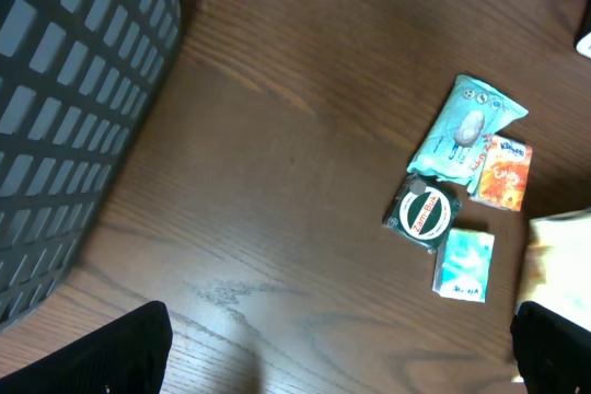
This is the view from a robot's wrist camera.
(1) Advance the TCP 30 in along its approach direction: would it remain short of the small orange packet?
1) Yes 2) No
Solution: 2)
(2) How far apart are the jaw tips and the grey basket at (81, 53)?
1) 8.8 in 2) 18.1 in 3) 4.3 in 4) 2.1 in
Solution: 1)
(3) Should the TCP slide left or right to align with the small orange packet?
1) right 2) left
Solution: 1)
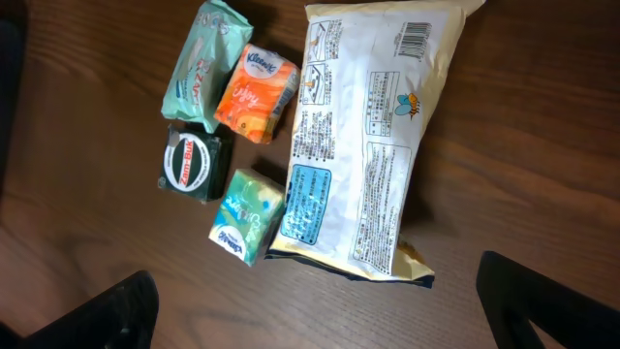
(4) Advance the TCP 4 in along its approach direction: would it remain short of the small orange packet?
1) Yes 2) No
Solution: 1)
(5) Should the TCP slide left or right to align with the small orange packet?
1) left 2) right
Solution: 1)
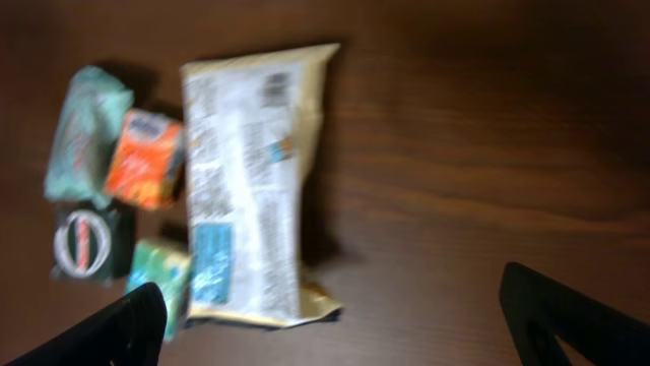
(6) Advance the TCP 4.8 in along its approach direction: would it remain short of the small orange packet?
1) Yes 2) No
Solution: 1)
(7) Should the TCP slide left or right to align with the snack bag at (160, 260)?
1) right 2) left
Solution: 2)
